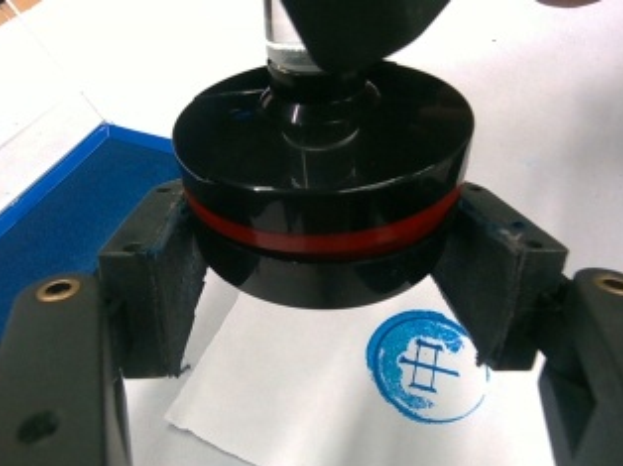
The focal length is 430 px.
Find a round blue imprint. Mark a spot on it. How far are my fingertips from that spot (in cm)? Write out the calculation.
Where the fingertips would meet: at (313, 219), depth ≈ 10.8 cm
Round blue imprint: at (423, 365), depth ≈ 15.4 cm
Ahead = object depth − fingertip depth = 15.4 − 10.8 = 4.6 cm
Right of the fingertips ≈ 4.2 cm
Down from the fingertips ≈ 5.0 cm
Straight-line distance = √(ahead² + right² + down²) = √(4.6² + 4.2² + 5.0²) = 8.0 cm
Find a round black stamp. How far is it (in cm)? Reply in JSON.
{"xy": [324, 179], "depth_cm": 6.2}
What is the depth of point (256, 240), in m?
0.067
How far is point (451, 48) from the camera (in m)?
0.291
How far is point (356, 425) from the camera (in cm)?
14.4
